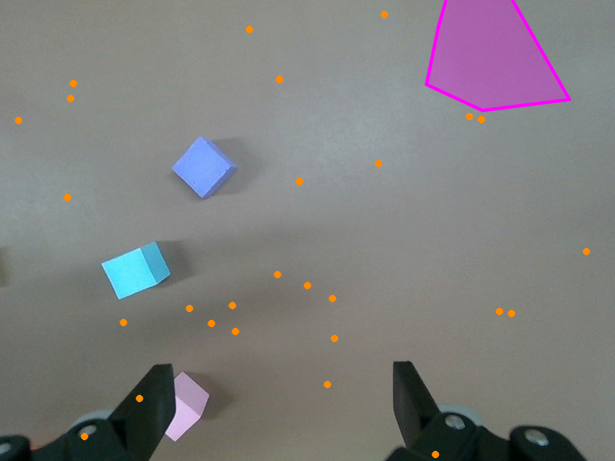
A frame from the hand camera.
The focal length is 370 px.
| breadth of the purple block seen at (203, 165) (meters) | 0.065 |
